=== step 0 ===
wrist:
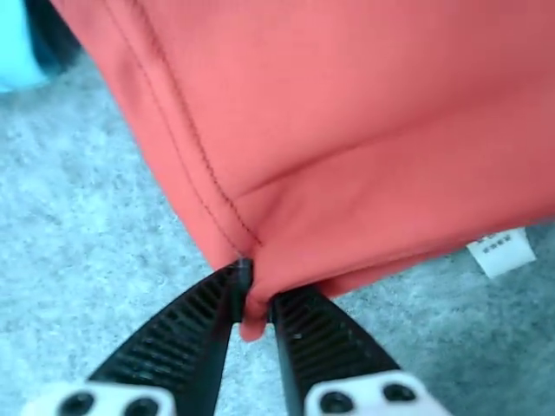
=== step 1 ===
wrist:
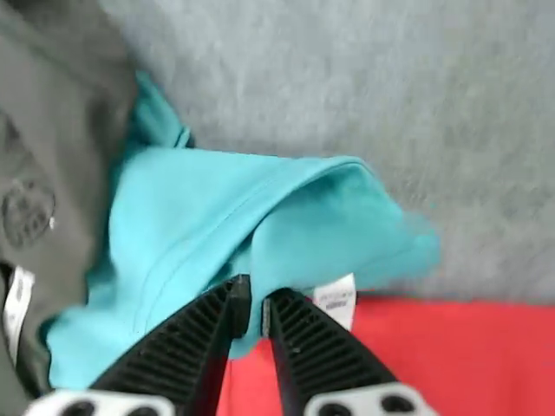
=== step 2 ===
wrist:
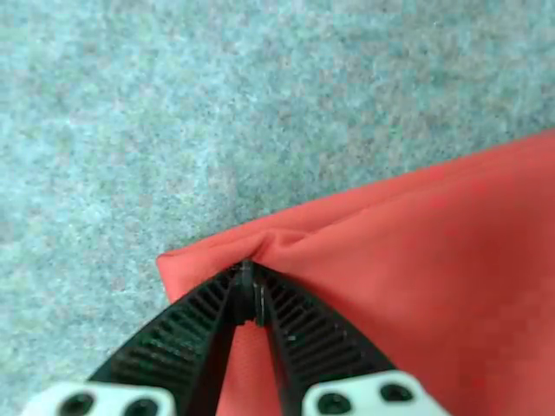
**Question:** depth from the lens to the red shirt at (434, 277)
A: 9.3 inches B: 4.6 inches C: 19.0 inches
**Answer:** B

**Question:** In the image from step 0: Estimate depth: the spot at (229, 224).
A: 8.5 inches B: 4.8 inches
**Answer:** B

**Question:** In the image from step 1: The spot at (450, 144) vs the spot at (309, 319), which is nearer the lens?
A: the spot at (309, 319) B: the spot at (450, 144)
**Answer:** A

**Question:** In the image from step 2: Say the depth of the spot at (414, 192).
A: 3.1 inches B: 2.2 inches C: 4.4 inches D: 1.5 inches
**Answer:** C

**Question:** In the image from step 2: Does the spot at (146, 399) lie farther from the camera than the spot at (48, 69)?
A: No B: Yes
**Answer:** A

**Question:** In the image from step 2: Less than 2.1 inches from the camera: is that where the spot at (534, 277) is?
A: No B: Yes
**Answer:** A

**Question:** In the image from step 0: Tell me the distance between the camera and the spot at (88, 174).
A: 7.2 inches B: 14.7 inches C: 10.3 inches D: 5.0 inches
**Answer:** D

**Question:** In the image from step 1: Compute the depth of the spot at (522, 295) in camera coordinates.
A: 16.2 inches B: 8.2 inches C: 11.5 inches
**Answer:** B

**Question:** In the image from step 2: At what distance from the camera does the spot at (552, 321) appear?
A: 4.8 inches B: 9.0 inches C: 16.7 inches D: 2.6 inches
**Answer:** A

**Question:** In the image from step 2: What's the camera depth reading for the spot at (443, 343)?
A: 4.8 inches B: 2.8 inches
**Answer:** A

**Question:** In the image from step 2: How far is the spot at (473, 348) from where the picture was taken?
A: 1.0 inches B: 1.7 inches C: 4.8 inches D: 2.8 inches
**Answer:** C

